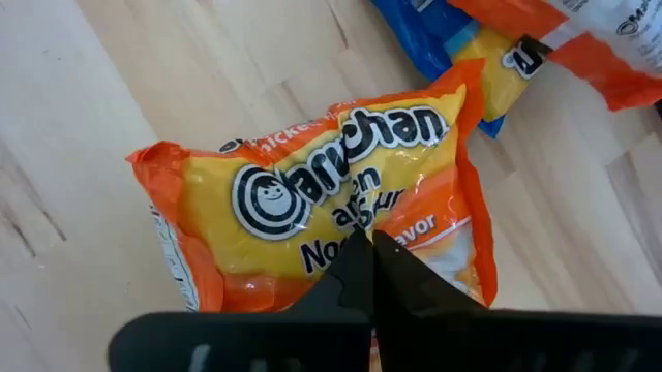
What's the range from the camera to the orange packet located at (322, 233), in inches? 4.0 in
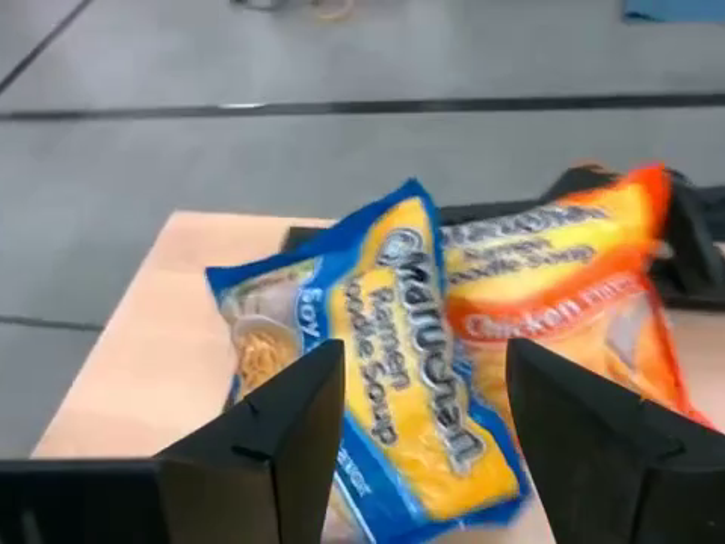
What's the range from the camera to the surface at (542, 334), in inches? 8.2 in
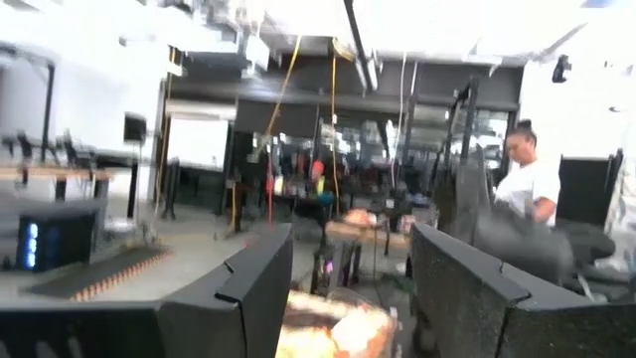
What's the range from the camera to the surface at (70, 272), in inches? 112.8 in
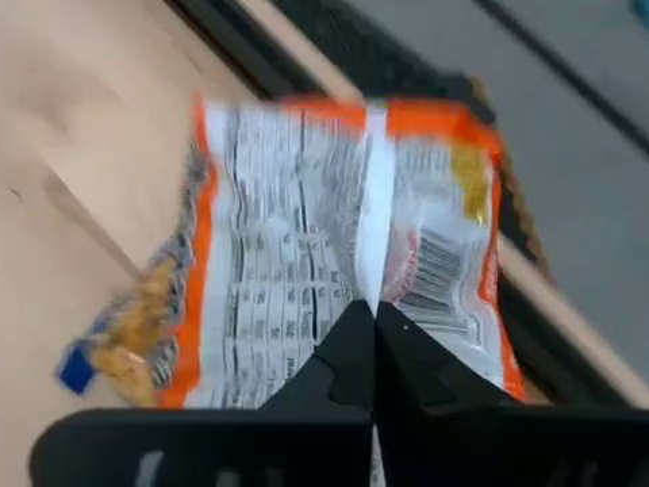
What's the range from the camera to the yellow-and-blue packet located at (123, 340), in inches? 5.7 in
